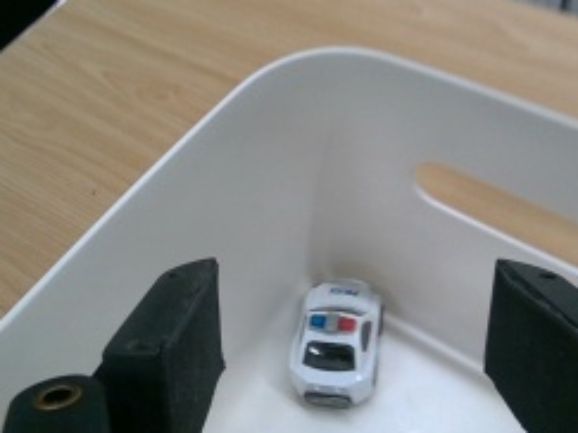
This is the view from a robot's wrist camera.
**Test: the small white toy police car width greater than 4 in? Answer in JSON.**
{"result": false}

